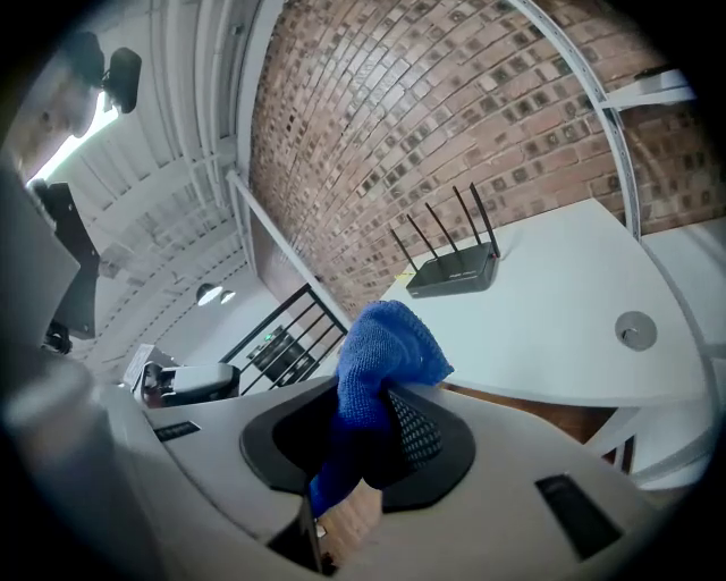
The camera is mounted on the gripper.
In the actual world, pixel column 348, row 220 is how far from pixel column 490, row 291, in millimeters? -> 968 millimeters
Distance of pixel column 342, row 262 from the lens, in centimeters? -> 151.0 centimeters
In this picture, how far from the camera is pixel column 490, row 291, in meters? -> 0.351 meters
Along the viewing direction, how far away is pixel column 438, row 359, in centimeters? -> 11.0 centimeters
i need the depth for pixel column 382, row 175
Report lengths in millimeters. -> 735 millimeters
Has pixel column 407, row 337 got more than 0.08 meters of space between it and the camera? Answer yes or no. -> yes
